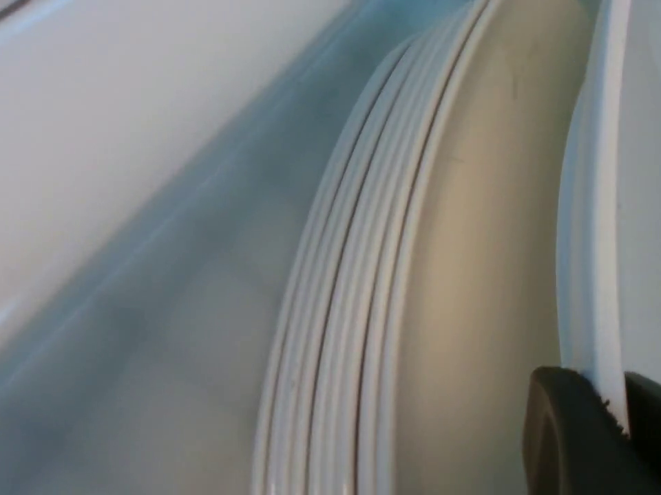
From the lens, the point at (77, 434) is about 18.9 cm away.
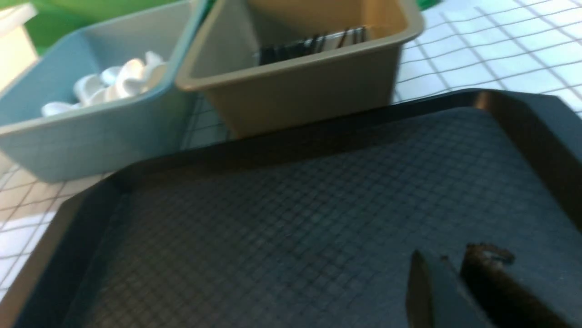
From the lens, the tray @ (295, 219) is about 33.9 cm away.
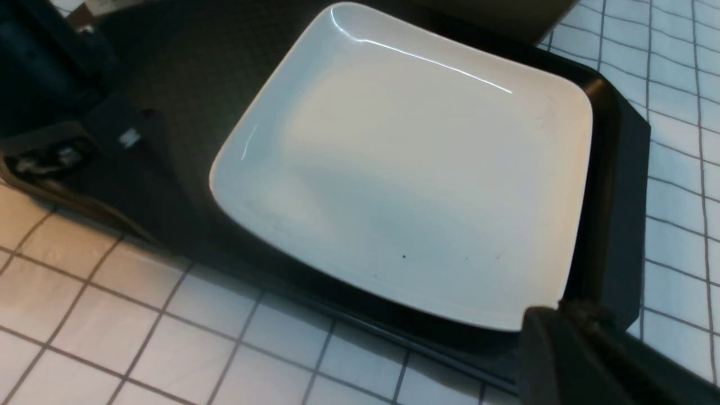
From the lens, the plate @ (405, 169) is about 39.5 cm away.
